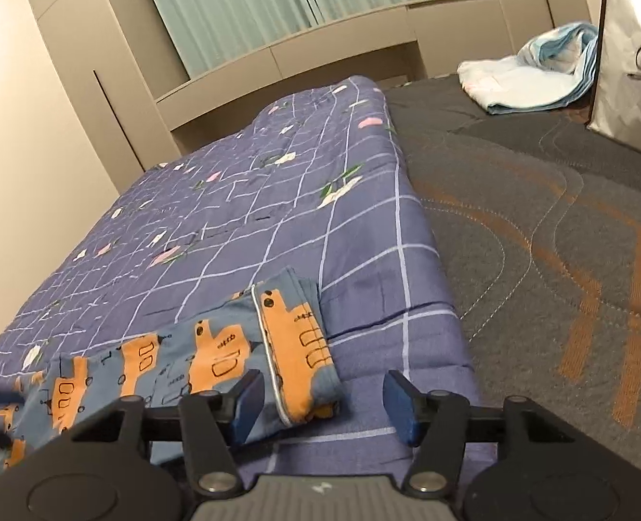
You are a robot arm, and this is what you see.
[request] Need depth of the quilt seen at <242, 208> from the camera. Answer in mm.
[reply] 476 mm.
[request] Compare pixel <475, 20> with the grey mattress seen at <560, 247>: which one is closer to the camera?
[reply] The grey mattress seen at <560, 247>.
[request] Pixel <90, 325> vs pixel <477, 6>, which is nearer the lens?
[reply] Pixel <90, 325>.
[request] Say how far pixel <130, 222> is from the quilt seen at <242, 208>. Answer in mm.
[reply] 459 mm.
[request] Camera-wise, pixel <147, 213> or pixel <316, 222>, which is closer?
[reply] Pixel <316, 222>.
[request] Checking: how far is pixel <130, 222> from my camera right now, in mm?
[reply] 772 mm.
